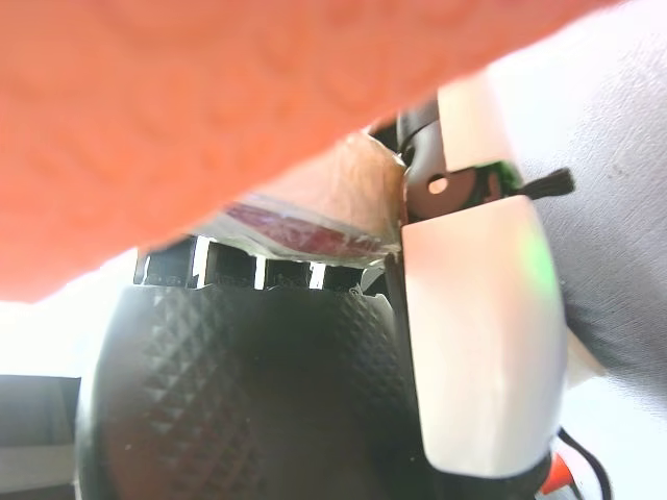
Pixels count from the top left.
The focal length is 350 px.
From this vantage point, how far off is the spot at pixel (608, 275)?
roughly 13 centimeters
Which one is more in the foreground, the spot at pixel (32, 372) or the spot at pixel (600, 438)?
the spot at pixel (600, 438)
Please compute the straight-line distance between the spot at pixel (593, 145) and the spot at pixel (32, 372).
roughly 86 centimeters
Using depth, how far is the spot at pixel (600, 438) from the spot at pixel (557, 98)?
roughly 21 centimeters
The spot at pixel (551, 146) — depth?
roughly 13 centimeters
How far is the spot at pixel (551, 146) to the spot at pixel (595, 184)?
roughly 2 centimeters
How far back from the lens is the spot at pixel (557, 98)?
roughly 12 centimeters
